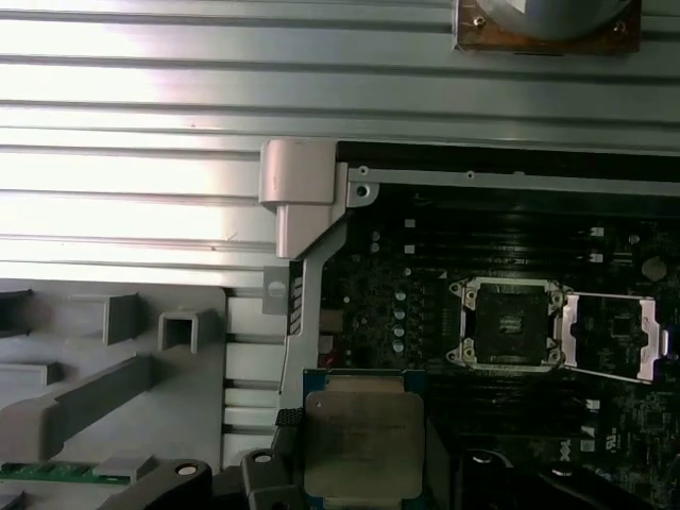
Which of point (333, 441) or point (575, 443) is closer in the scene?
point (333, 441)

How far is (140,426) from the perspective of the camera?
14.17 inches

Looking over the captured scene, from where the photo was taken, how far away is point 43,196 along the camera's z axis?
0.37 meters

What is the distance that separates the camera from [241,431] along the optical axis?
1.201 feet

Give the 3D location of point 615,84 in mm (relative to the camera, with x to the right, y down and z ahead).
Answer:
(246, -155, 368)

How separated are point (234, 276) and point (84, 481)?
0.20 metres

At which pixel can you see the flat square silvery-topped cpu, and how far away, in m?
(356, 440), 0.149 m

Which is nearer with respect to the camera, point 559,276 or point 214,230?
point 559,276

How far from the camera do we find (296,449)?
0.14 metres

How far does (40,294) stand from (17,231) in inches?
2.46

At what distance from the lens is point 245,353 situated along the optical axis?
14.43 inches

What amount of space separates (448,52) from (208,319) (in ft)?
1.02

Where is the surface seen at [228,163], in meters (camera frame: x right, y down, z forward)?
(-0.096, -0.085, 0.370)

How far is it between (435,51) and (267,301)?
0.29 meters

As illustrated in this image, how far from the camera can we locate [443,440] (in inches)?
5.01

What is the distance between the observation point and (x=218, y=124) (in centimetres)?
37.1

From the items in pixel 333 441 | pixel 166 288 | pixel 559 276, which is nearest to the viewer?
pixel 333 441

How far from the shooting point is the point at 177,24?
1.225 feet
